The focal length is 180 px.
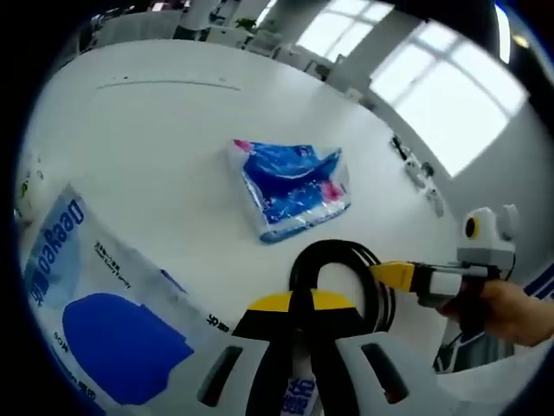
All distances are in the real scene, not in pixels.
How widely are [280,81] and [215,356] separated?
0.58 m

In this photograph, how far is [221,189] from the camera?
0.481 ft

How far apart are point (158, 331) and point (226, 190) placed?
0.396 feet

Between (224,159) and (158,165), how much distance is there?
0.218 feet

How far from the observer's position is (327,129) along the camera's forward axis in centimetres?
36.1

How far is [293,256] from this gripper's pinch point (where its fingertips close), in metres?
0.03

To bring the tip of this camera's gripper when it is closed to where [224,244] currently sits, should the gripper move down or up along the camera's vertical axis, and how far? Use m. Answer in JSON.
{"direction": "up", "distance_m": 0.028}

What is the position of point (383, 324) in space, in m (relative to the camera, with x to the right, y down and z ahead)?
(0.094, 0.116, 0.151)

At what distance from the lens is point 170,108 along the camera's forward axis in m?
0.16

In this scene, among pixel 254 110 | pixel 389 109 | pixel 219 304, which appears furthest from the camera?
pixel 389 109

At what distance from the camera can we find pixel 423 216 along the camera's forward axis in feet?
1.44

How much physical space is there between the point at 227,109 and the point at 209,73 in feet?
0.56

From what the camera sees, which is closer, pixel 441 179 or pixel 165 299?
pixel 165 299

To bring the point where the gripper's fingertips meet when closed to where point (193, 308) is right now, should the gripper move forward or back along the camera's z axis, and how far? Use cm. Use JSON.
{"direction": "back", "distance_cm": 4.7}

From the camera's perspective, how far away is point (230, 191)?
0.15m

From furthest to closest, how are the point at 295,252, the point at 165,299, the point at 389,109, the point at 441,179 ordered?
the point at 389,109 → the point at 441,179 → the point at 295,252 → the point at 165,299

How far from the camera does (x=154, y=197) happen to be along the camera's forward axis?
0.11 meters

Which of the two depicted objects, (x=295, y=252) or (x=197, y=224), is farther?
(x=295, y=252)

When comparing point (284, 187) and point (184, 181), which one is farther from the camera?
point (284, 187)

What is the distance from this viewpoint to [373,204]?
28.0 centimetres

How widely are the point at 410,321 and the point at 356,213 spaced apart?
0.562ft

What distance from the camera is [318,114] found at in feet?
1.30

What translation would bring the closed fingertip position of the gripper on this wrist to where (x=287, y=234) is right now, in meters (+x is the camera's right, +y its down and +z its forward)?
(-0.003, -0.033, 0.032)

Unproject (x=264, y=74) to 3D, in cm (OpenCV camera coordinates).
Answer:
(-8.6, -39.5, 41.0)

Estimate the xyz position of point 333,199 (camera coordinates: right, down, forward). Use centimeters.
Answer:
(4.6, -1.6, 21.5)

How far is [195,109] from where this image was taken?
0.606ft

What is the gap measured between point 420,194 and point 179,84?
2.448ft
